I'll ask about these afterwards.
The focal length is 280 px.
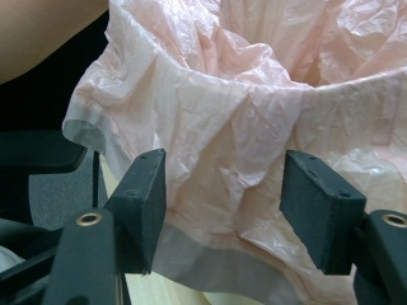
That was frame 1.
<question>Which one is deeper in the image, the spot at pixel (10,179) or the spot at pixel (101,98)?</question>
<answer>the spot at pixel (10,179)</answer>
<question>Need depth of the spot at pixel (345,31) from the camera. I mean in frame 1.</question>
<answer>around 19 cm</answer>
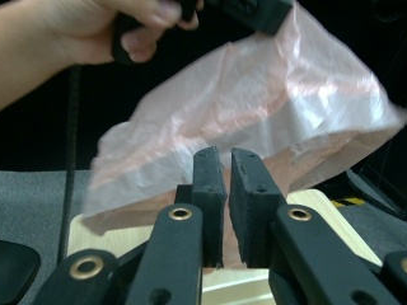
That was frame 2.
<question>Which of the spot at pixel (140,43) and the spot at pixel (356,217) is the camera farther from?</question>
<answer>the spot at pixel (356,217)</answer>
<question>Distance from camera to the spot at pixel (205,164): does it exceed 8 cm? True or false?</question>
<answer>true</answer>
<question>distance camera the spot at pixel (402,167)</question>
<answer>around 154 cm</answer>
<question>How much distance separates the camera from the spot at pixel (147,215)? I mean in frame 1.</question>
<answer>around 7 cm</answer>
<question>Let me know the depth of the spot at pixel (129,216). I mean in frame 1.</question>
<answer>around 7 cm</answer>
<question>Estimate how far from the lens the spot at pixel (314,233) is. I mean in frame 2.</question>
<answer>around 6 cm</answer>
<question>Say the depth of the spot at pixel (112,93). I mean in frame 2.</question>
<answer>around 107 cm</answer>
